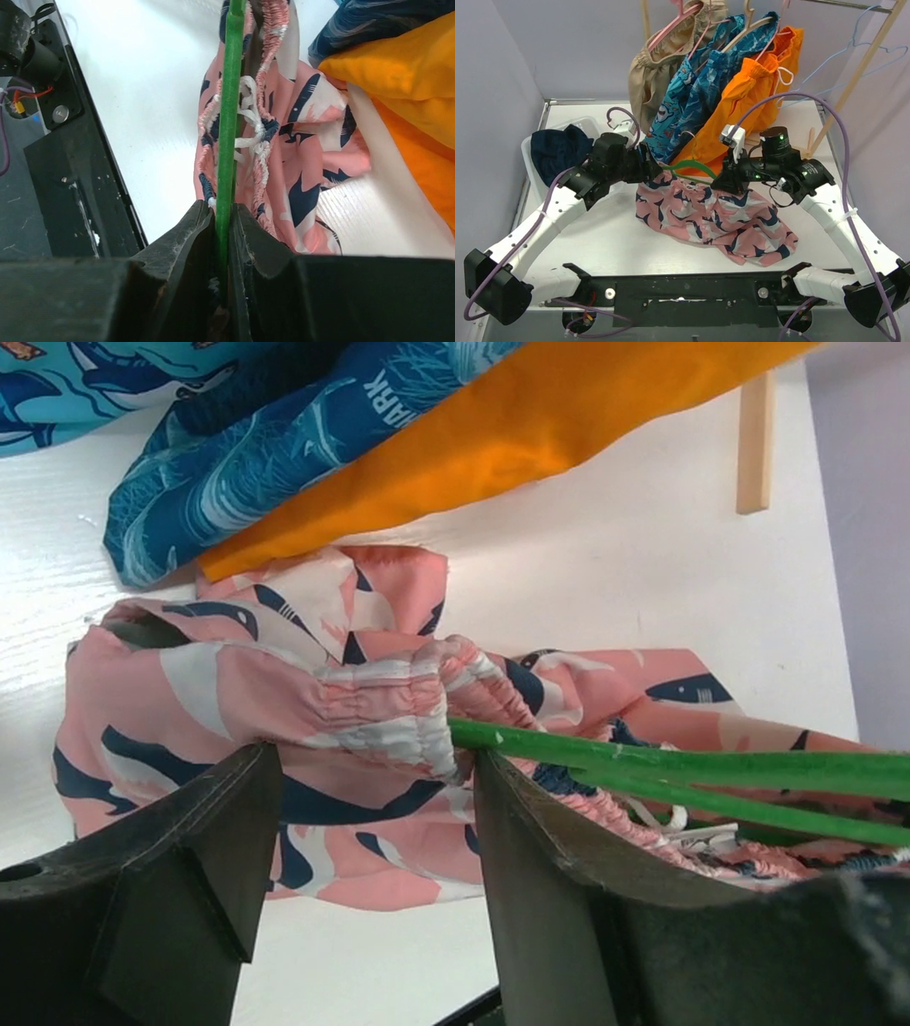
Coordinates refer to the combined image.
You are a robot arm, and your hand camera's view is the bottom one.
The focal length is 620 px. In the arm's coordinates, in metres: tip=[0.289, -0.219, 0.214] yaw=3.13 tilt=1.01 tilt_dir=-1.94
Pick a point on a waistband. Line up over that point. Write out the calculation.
Waistband: at (407, 716)
Where the gripper would land: (374, 760)
Error right in the picture ~ -0.002 m
Error up in the picture ~ 0.011 m
Picture right, in the arm's axes = (cos(yaw), sin(yaw)) = (cos(3.13), sin(3.13)) = (-1.000, 0.012)
Picture up, in the arm's axes = (-sin(yaw), cos(yaw)) = (-0.012, -1.000)
Move = error right * picture right + error up * picture up = -0.002 * (-1.000, 0.012) + 0.011 * (-0.012, -1.000) = (0.002, -0.011) m
New position = tip + move = (0.289, -0.219) + (0.002, -0.011) = (0.291, -0.230) m
Distance to move = sqrt(0.002**2 + (-0.011)**2) = 0.011 m
Lined up already (within 0.02 m)? 0.011 < 0.02, so yes
